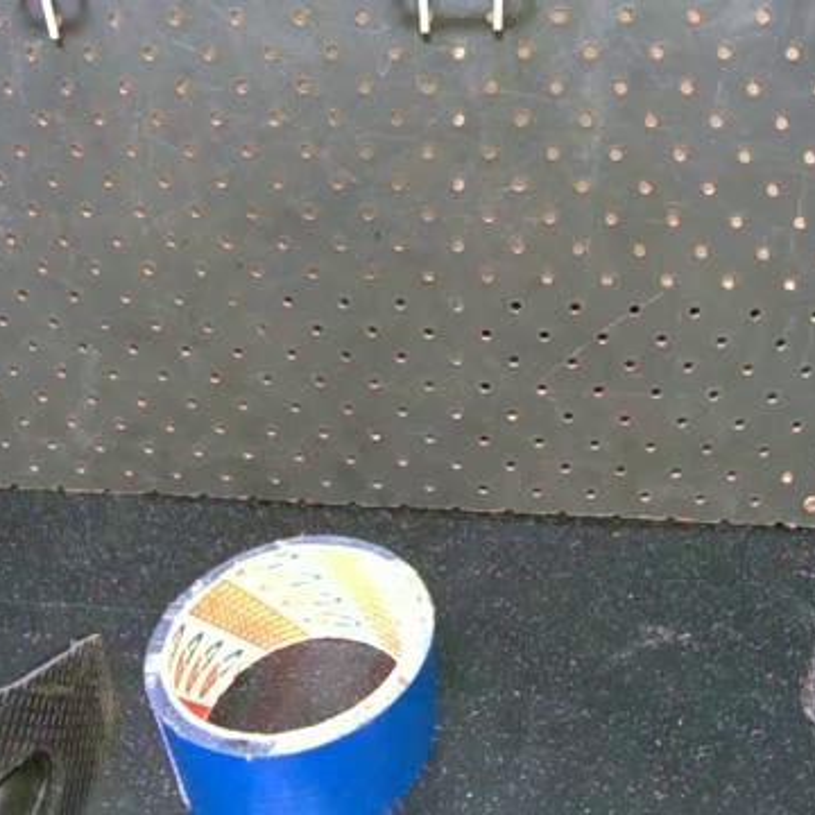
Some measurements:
1. With the picture turned half a revolution, where would the tape roll lie relative to the gripper, right or left?
[A] left
[B] right
B
2. Going by the picture, should the pegboard near (714,261) be shifted left or right to make it less off-centre?
[A] right
[B] left
B
3. Which sideways direction, left or right, would bring the gripper nearer to the tape roll as the camera sees it?
[A] right
[B] left
B
